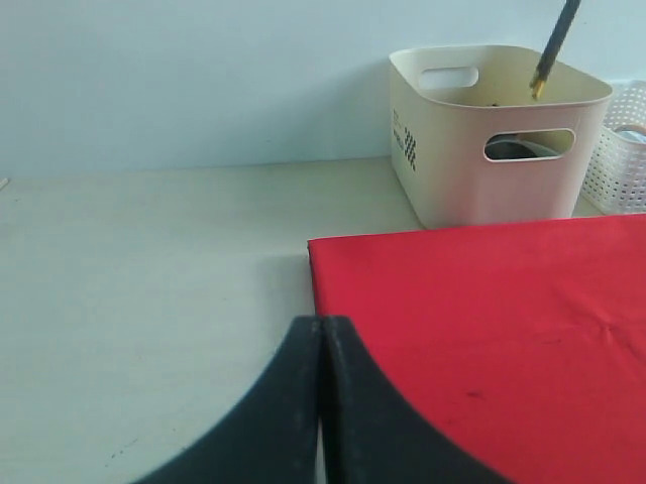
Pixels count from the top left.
Estimate, in the real 3D scene, the distance from the spot at pixel 176,179 to the spot at pixel 304,59. (in mm) Answer in JSON. Answer: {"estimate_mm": 225}
How far does the camera sit from the spot at pixel 42,324 in mm? Answer in JSON. Answer: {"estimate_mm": 418}
Compare the depth of the spot at pixel 505,215 and the spot at pixel 98,424. Which is farther? Answer in JSON. Answer: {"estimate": "spot at pixel 505,215"}
What distance is the spot at pixel 304,59 from the camera at in mm? Answer in JSON. Answer: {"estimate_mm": 613}
Farther one, the spot at pixel 177,402 or the spot at pixel 176,179? Answer in JSON. Answer: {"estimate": "spot at pixel 176,179"}
What is the true 3D distance from the spot at pixel 326,105 to the spot at pixel 177,402 in mm? Answer in JSON. Answer: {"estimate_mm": 423}
Where along the depth axis is the spot at pixel 326,105, counting from the camera in mm? Answer in JSON. Answer: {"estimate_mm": 647}
